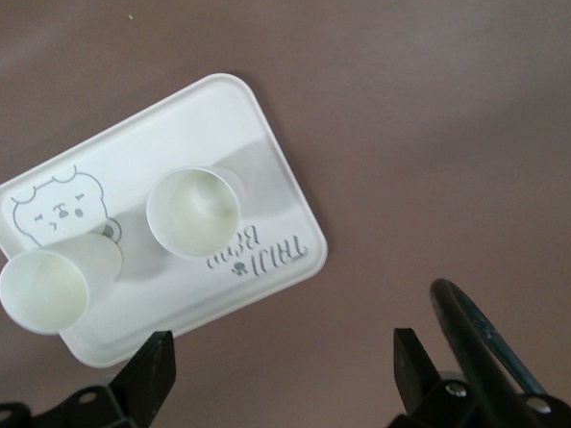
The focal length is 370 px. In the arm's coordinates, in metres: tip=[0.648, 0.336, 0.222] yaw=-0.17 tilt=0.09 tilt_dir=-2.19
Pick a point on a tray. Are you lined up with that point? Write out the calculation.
Tray: at (211, 124)
Going straight down, the gripper lands at: (303, 214)
Offset right in the picture: about -0.089 m
Offset up in the picture: about 0.090 m
Picture right, in the arm's axes = (cos(yaw), sin(yaw)) = (cos(-0.17), sin(-0.17)) = (0.986, -0.169)
Picture up, in the arm's axes = (-sin(yaw), cos(yaw)) = (0.169, 0.986)
Move = offset right * picture right + offset up * picture up = -0.089 * (0.986, -0.169) + 0.090 * (0.169, 0.986) = (-0.073, 0.104) m
New position = tip + move = (0.648, 0.336) + (-0.073, 0.104) = (0.575, 0.440) m
Length of the move = sqrt((-0.073)^2 + 0.104^2) = 0.127 m
Lined up (within 0.02 m)? 0.127 >= 0.02, so no
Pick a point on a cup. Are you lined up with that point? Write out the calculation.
Cup: at (48, 284)
Going straight down, the gripper lands at: (303, 214)
Offset right in the picture: about -0.228 m
Offset up in the picture: about -0.047 m
Picture right, in the arm's axes = (cos(yaw), sin(yaw)) = (cos(-0.17), sin(-0.17)) = (0.986, -0.169)
Picture up, in the arm's axes = (-sin(yaw), cos(yaw)) = (0.169, 0.986)
Move = offset right * picture right + offset up * picture up = -0.228 * (0.986, -0.169) + (-0.047) * (0.169, 0.986) = (-0.233, -0.008) m
New position = tip + move = (0.648, 0.336) + (-0.233, -0.008) = (0.415, 0.328) m
Length of the move = sqrt((-0.233)^2 + (-0.008)^2) = 0.233 m
Lined up (within 0.02 m)? 0.233 >= 0.02, so no
